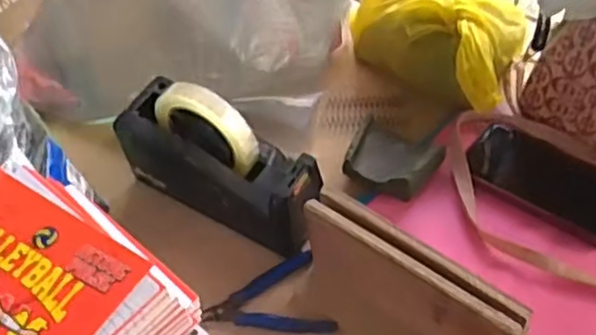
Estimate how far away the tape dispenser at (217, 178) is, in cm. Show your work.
Opposite edges: (113, 123), (307, 228)
Real size: about 20.4 cm
Size in the image = sqrt((307 - 113)^2 + (228 - 123)^2) = 221 px
Focal length: about 700 px
Distance from the camera = focal length * real size / size in the image = 700 * 20.4 / 221 = 64.6 cm
